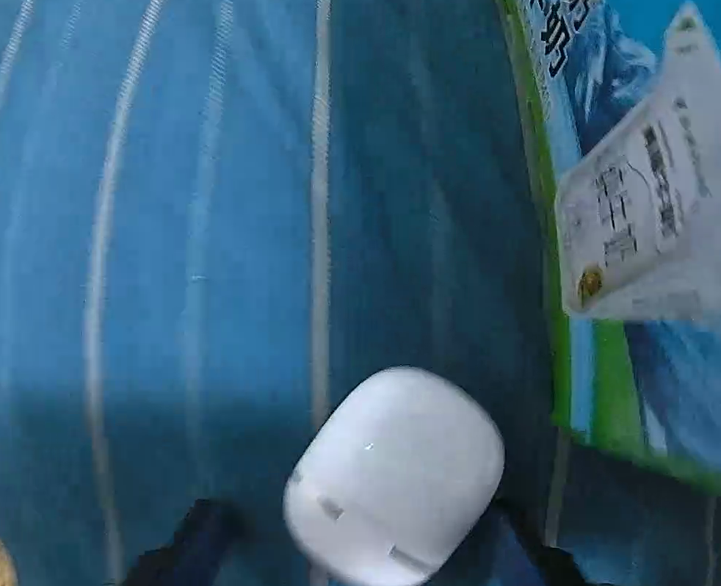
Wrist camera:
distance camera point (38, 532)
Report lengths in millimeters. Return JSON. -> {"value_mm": 101}
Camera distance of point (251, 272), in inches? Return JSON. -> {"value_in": 4.6}
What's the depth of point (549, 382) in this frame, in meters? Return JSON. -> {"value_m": 0.115}
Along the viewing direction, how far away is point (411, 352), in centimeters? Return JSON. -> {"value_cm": 11.6}
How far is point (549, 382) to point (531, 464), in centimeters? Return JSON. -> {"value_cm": 2.3}
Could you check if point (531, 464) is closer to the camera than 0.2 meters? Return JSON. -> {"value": true}
